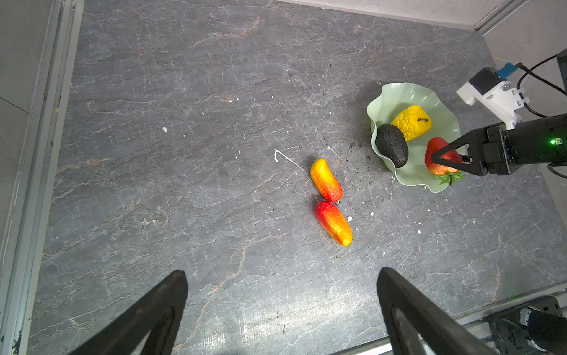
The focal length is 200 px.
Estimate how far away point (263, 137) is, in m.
0.389
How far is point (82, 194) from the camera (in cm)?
30.3
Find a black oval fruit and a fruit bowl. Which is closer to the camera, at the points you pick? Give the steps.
Black oval fruit: at (390, 141), depth ≈ 40.2 cm
Fruit bowl: at (400, 95), depth ≈ 44.4 cm
Comparison: 40.2 < 44.4
Closer: black oval fruit
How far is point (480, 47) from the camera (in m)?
0.632
